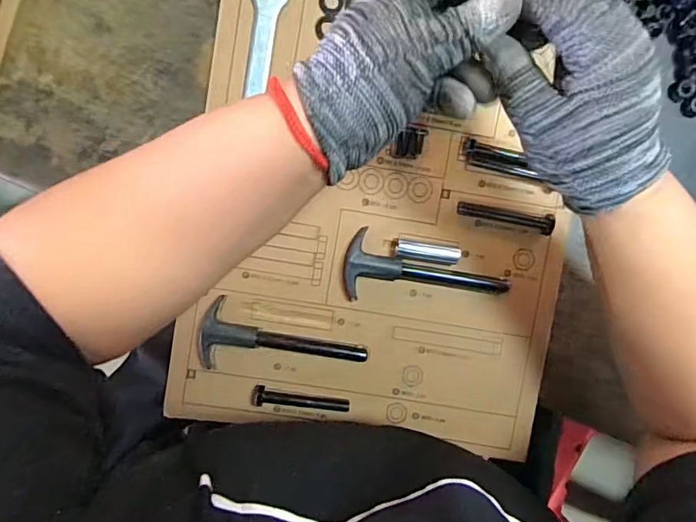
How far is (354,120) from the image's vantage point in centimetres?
24.5

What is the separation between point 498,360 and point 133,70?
0.372 meters

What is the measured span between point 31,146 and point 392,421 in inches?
14.16

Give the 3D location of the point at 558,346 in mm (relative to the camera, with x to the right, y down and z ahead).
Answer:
(180, 73, 430)

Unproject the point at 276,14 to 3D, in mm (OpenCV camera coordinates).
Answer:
(-54, -188, 382)

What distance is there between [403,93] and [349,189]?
160 millimetres

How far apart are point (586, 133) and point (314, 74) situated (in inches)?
5.37

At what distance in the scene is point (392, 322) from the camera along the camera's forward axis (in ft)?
1.351

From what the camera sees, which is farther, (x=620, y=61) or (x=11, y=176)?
(x=11, y=176)

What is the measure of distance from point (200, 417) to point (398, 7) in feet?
1.086

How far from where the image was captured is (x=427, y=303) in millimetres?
411

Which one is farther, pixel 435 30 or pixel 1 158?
pixel 1 158

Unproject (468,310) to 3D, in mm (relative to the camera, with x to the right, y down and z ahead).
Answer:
(99, 41, 412)

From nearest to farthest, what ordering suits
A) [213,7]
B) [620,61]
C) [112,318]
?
[620,61]
[112,318]
[213,7]

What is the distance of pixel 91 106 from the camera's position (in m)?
0.388

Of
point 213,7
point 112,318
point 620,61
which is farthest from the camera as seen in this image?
point 213,7

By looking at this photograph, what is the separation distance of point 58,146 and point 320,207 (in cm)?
20.7

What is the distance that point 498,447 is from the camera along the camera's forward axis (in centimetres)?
42.0

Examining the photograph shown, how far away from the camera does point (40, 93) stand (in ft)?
1.270

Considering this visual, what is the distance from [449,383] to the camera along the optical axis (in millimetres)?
418

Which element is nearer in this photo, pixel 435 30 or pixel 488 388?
pixel 435 30

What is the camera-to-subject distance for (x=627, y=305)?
12.08 inches

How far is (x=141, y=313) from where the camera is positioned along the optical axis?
26.6cm
